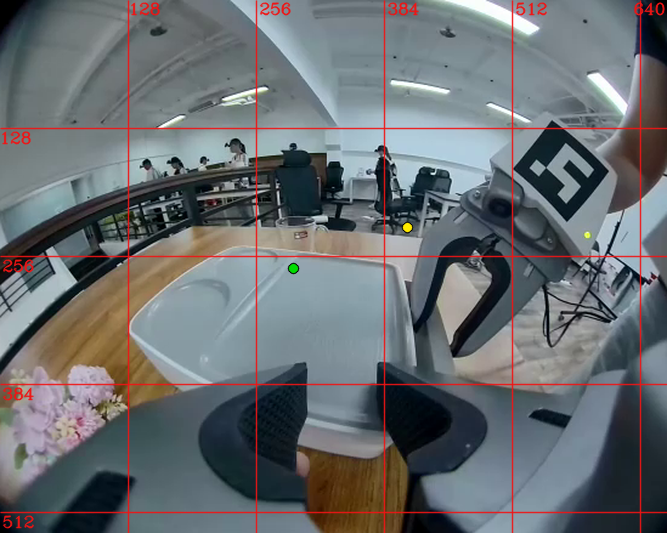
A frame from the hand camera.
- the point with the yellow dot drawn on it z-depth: 3.224 m.
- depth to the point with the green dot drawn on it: 0.225 m.
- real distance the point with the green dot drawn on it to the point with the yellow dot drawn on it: 3.394 m.
